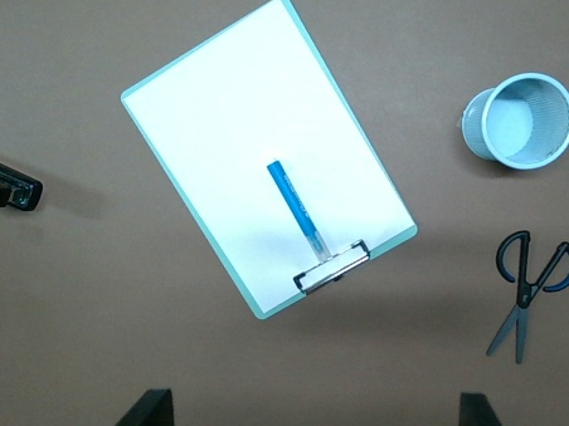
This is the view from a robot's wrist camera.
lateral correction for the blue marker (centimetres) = 7 left
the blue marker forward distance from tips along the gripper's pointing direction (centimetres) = 40
